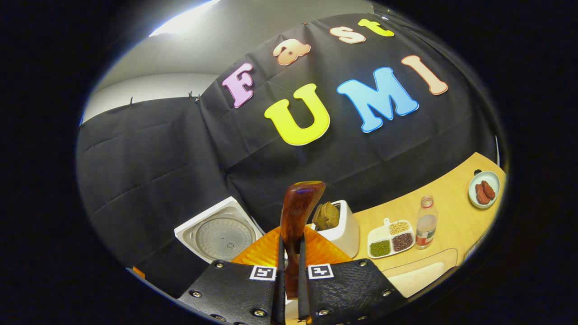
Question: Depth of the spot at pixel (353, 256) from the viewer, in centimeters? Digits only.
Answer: 36.1

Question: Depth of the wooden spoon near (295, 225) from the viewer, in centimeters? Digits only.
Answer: 9.8

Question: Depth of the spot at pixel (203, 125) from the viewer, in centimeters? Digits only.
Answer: 102.3

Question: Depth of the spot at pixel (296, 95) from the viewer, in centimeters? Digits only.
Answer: 71.1

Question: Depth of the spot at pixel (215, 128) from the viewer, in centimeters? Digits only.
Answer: 99.5

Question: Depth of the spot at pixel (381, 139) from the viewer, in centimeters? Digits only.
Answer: 59.5

